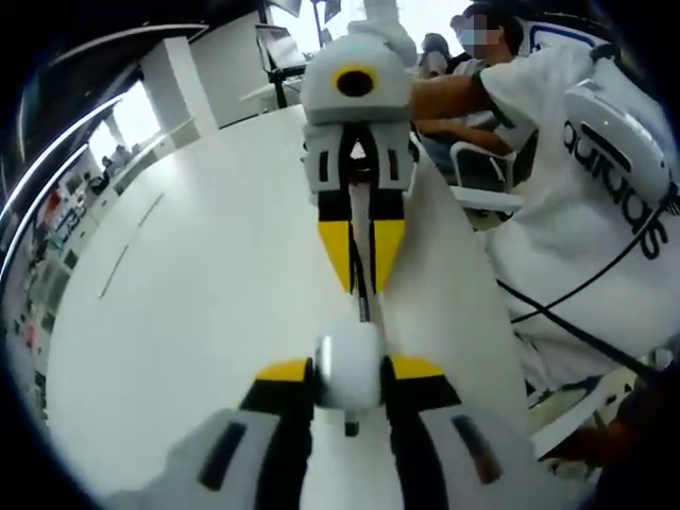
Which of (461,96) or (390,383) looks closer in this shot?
(390,383)

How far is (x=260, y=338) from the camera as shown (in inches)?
6.21

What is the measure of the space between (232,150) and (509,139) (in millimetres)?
833

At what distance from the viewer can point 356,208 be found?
233mm

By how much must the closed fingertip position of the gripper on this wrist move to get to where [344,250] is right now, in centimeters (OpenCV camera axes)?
(0.3, -5.3, 2.6)

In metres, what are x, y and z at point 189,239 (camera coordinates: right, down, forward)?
(-0.215, -0.020, 0.257)

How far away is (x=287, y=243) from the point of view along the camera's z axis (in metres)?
0.217

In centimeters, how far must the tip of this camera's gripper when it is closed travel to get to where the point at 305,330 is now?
4.3

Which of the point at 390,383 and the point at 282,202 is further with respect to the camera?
the point at 282,202

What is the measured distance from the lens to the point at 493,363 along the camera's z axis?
114 millimetres

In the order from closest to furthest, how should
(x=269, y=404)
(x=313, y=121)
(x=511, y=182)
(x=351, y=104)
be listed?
1. (x=269, y=404)
2. (x=351, y=104)
3. (x=313, y=121)
4. (x=511, y=182)

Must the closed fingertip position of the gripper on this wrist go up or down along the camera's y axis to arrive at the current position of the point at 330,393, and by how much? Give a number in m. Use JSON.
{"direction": "down", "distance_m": 0.019}

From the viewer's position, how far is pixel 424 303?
0.508ft

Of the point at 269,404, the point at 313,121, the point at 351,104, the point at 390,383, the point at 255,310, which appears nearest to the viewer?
the point at 269,404

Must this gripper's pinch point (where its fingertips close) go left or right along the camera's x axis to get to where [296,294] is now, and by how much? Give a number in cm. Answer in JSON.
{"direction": "left", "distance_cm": 3.6}

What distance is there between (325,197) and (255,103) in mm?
5398

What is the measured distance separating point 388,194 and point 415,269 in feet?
0.211

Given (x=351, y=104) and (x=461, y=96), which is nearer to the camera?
(x=351, y=104)

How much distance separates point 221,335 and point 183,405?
0.081 metres

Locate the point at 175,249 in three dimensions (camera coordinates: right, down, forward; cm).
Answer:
(-23.8, -0.7, 25.1)

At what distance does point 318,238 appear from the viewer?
21.4 cm

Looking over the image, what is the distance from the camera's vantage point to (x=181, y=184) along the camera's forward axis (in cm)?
40.6

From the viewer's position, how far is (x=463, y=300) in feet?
0.489

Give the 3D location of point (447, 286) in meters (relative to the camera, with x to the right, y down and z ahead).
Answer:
(0.080, 0.025, 0.159)

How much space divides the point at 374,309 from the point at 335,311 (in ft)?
0.096

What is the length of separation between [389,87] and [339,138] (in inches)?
2.21

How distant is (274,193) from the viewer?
281mm
